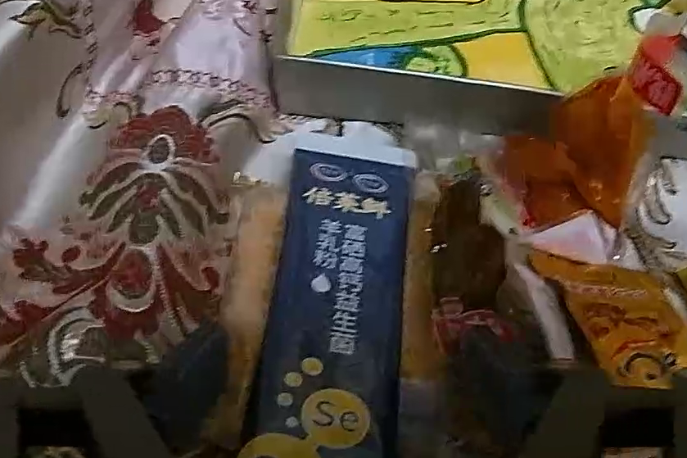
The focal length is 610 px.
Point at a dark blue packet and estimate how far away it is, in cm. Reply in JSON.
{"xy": [331, 355], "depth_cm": 15.2}
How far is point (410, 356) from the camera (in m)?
0.166
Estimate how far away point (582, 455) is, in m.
0.069
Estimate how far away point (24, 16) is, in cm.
19.7
